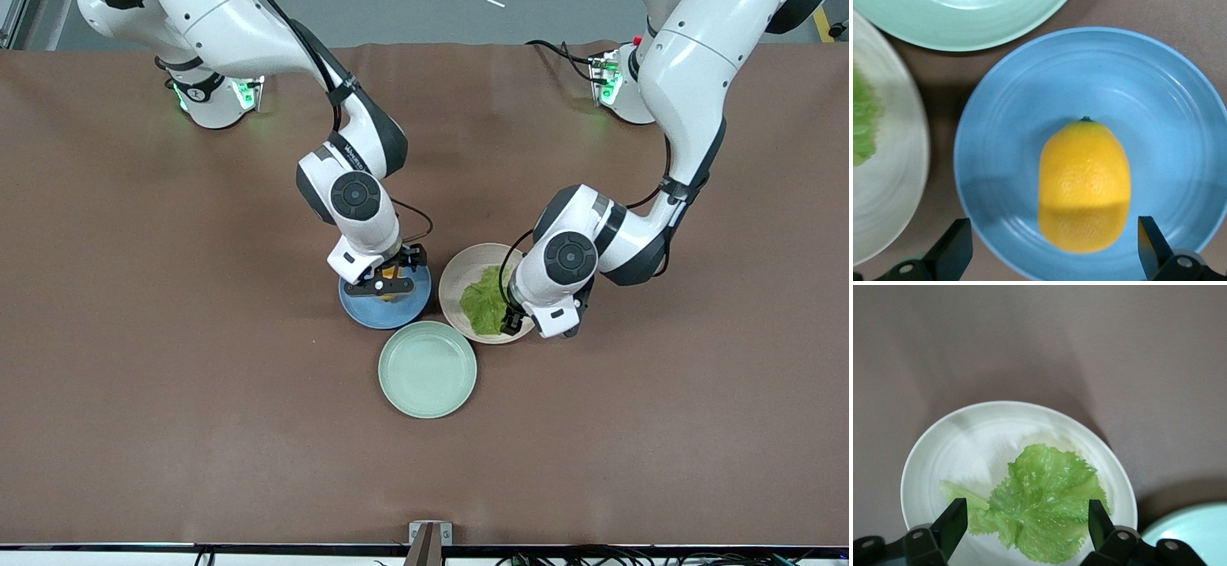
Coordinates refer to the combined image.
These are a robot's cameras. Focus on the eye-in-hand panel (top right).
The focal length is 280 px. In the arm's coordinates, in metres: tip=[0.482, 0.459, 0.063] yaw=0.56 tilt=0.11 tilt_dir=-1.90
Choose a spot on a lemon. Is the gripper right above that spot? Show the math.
Lemon: at (1085, 186)
Spot straight below the gripper: (1055, 221)
Error right in the picture ≈ 0.018 m
Error up in the picture ≈ 0.019 m
Picture right, in the arm's axes = (cos(yaw), sin(yaw)) = (cos(0.56), sin(0.56)) = (0.847, 0.531)
Picture up, in the arm's axes = (-sin(yaw), cos(yaw)) = (-0.531, 0.847)
Move = error right × picture right + error up × picture up = 0.018 × (0.847, 0.531) + 0.019 × (-0.531, 0.847) = (0.005, 0.026) m
New position = tip + move = (0.482, 0.459) + (0.005, 0.026) = (0.487, 0.485) m
Length of the move = √(0.005² + 0.026²) = 0.026 m
Lined up (within 0.02 m)? 0.026 ≥ 0.02, so no
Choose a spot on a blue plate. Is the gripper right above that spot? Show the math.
Blue plate: at (1181, 119)
Spot straight below the gripper: (1055, 221)
Error right in the picture ≈ 0.085 m
Error up in the picture ≈ 0.051 m
Picture right, in the arm's axes = (cos(yaw), sin(yaw)) = (cos(0.56), sin(0.56)) = (0.847, 0.531)
Picture up, in the arm's axes = (-sin(yaw), cos(yaw)) = (-0.531, 0.847)
Move = error right × picture right + error up × picture up = 0.085 × (0.847, 0.531) + 0.051 × (-0.531, 0.847) = (0.045, 0.088) m
New position = tip + move = (0.482, 0.459) + (0.045, 0.088) = (0.527, 0.547) m
Length of the move = √(0.045² + 0.088²) = 0.099 m
Lined up (within 0.02 m)? 0.099 ≥ 0.02, so no
